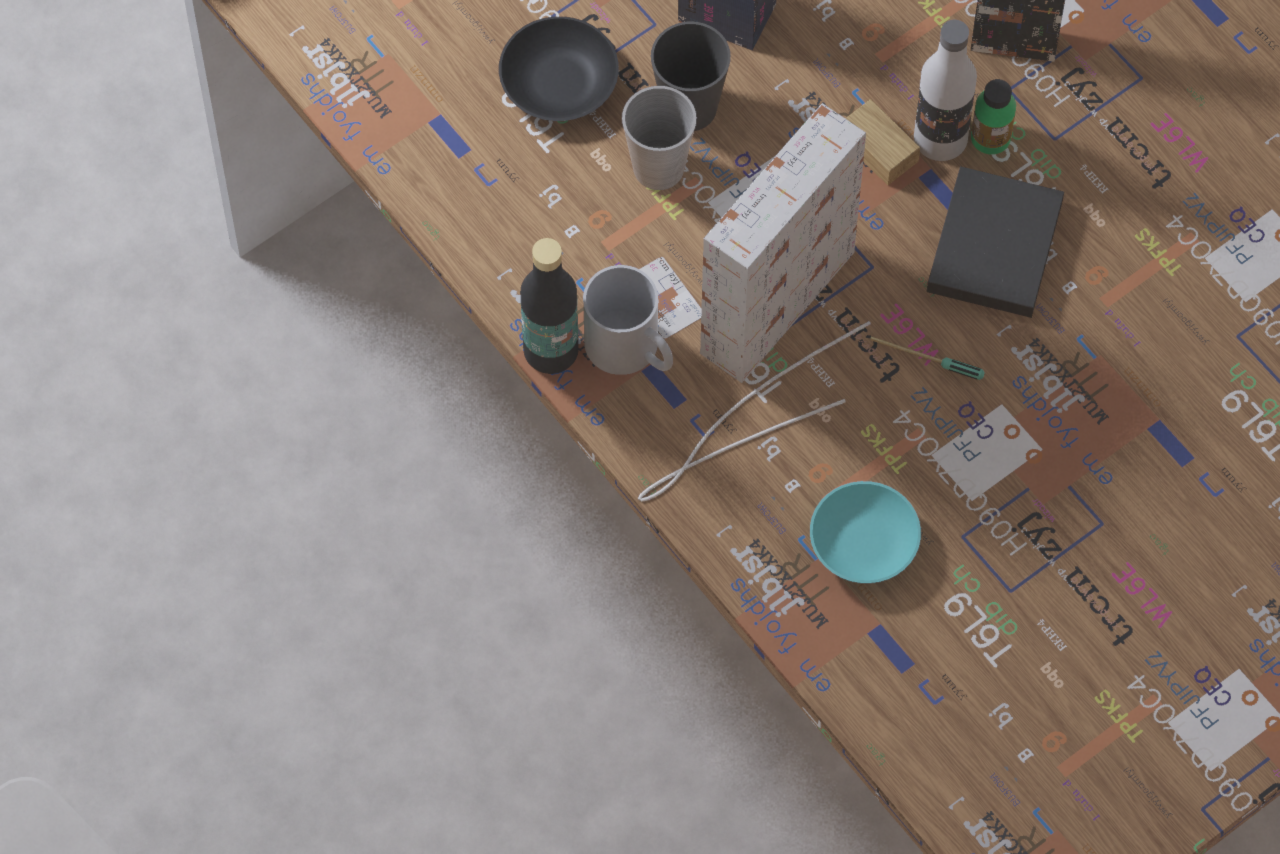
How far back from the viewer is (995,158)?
4.700 m

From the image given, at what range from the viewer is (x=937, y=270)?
4.612m

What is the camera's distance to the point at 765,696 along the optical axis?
5.136 meters

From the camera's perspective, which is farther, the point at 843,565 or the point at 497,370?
the point at 497,370

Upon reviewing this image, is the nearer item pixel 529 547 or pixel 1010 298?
pixel 1010 298

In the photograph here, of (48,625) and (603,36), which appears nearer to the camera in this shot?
(603,36)

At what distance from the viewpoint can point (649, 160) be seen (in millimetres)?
4605

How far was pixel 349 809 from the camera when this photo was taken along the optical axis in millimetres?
5074

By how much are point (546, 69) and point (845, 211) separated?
0.428m

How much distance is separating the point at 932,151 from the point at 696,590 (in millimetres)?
761

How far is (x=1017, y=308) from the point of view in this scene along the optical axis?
4.605 meters

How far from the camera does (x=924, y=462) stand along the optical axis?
454.4 cm

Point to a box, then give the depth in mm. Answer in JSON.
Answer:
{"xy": [781, 242], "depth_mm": 4383}

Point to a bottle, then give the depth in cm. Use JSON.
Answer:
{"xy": [993, 118], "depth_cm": 463.3}

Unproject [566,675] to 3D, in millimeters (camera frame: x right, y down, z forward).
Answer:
(-89, 301, 5147)

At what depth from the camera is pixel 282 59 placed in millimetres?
4752

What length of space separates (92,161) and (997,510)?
1.488m

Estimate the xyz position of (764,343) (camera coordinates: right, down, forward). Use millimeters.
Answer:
(134, -90, 4563)
